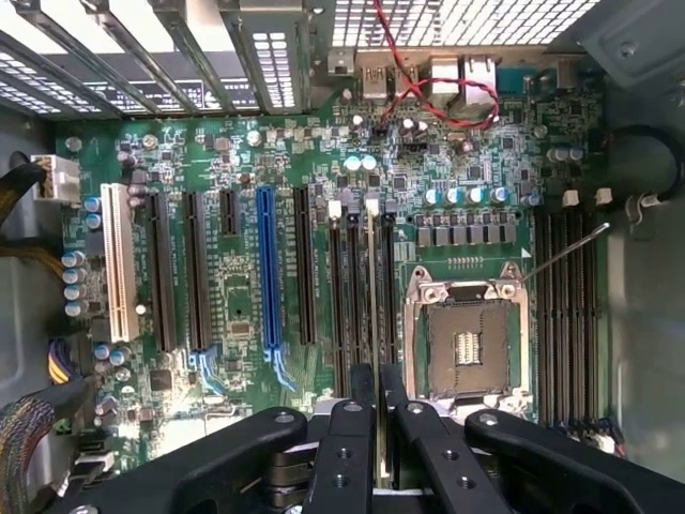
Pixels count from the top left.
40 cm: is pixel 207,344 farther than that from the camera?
No.
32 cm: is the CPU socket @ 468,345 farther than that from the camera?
No.
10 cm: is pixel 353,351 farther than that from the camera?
Yes.
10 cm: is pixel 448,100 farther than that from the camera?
Yes.
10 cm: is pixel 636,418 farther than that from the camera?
Yes.
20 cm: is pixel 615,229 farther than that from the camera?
Yes.
